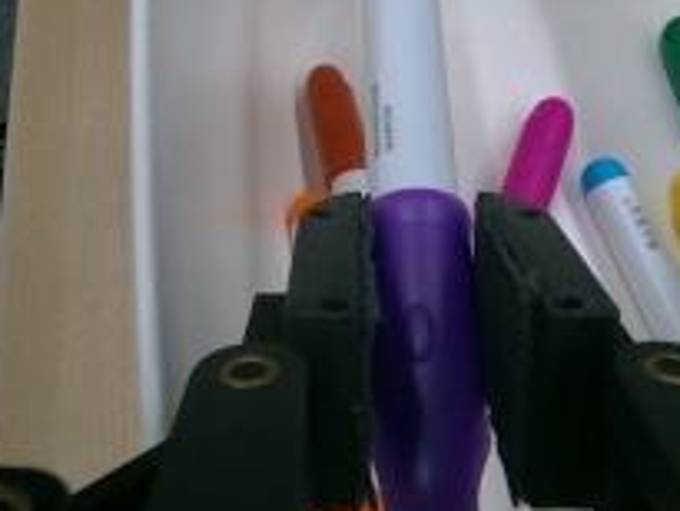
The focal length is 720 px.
(1) Is it more than 7 inches from the camera to the purple marker near [412, 287]? (yes/no)
Solution: no
(2) Depth estimate for point [34, 442], please. Use inches.
Solution: 8.6
(3) Range to point [605, 210]? Use inches.
Solution: 8.7
(4) In terms of distance to the camera, which is greater: point [34, 114] or point [436, 277]?
Solution: point [34, 114]
